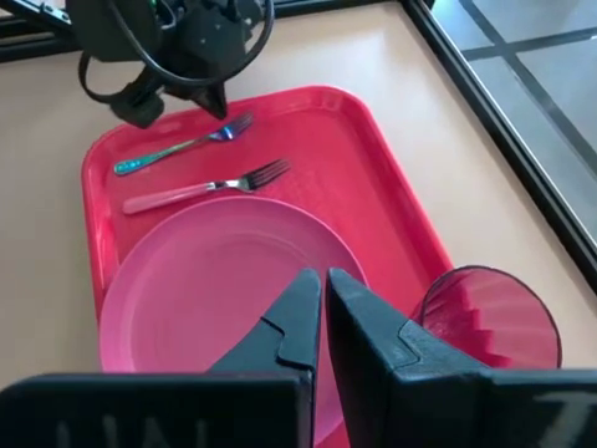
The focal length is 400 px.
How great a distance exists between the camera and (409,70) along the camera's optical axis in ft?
1.952

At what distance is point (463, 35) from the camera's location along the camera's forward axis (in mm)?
2033

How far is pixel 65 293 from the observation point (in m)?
0.409

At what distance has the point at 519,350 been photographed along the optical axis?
0.901 ft

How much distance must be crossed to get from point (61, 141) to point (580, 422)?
57.6 cm

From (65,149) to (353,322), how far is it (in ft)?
1.717

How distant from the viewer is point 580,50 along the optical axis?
2.040m

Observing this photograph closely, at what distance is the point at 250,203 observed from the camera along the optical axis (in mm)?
431

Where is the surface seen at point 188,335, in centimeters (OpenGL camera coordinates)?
(-10.6, -10.7, -38.8)

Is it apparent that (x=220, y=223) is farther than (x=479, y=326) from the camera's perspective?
Yes

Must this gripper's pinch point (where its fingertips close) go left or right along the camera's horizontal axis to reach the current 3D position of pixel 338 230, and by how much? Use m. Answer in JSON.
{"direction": "right", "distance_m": 0.037}

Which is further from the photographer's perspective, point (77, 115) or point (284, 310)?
point (77, 115)

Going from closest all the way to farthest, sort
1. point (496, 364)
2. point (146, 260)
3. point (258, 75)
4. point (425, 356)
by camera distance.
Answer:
point (425, 356) < point (496, 364) < point (146, 260) < point (258, 75)

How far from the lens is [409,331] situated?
7.2 cm

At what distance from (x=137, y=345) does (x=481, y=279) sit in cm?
30.3

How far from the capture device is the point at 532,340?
0.868ft

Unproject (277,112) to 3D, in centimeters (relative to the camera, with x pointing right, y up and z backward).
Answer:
(-2.7, 14.7, -53.4)

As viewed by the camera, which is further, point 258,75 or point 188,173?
point 258,75

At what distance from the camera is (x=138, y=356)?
37.2cm

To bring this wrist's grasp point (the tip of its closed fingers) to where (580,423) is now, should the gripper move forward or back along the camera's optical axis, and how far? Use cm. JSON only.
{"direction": "back", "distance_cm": 7.3}

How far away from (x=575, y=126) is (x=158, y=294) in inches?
79.11

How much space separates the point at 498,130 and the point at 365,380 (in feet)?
1.797

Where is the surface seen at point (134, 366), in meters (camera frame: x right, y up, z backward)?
(-0.151, -0.131, -0.367)

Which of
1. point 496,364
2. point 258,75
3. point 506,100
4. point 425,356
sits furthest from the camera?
point 506,100

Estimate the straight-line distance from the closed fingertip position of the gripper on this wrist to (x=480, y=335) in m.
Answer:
0.236

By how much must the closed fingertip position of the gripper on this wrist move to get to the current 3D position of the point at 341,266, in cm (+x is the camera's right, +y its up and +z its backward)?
(3.5, -2.5, -30.1)

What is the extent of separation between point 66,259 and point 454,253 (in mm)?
426
